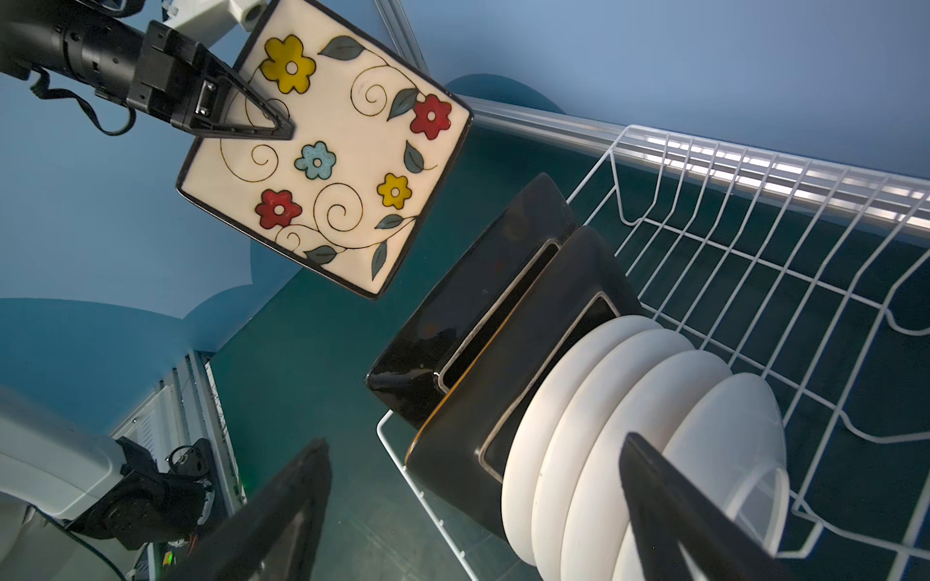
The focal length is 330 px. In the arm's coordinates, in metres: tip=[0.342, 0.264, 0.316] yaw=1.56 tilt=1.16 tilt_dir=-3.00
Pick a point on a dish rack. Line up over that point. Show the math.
Dish rack: pixel (757, 289)
Going straight down, the gripper lands at: (540, 504)
Error right in the picture ~ 0.241 m
Error up in the picture ~ 0.191 m
Picture right, in the arm's axes = (cos(yaw), sin(yaw)) = (cos(1.56), sin(1.56)) = (0.011, 1.000)
Picture up, in the arm's axes = (-sin(yaw), cos(yaw)) = (-1.000, 0.011)
Move = error right * picture right + error up * picture up = 0.241 * (0.011, 1.000) + 0.191 * (-1.000, 0.011) = (-0.188, 0.243) m
Target = tip + move = (0.342, 0.264) + (-0.188, 0.243) = (0.154, 0.507) m
Distance to move = sqrt((-0.188)**2 + 0.243**2) = 0.307 m
Lined up before the move (within 0.02 m)? 0.307 >= 0.02, so no
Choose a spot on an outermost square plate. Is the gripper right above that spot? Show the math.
Outermost square plate: pixel (331, 194)
Going straight down, the gripper lands at: (540, 504)
Error right in the picture ~ -0.159 m
Error up in the picture ~ 0.231 m
Picture right, in the arm's axes = (cos(yaw), sin(yaw)) = (cos(1.56), sin(1.56)) = (0.011, 1.000)
Picture up, in the arm's axes = (-sin(yaw), cos(yaw)) = (-1.000, 0.011)
Move = error right * picture right + error up * picture up = -0.159 * (0.011, 1.000) + 0.231 * (-1.000, 0.011) = (-0.233, -0.156) m
Target = tip + move = (0.342, 0.264) + (-0.233, -0.156) = (0.109, 0.108) m
Distance to move = sqrt((-0.233)**2 + (-0.156)**2) = 0.280 m
Lined up (within 0.02 m)? 0.280 >= 0.02, so no
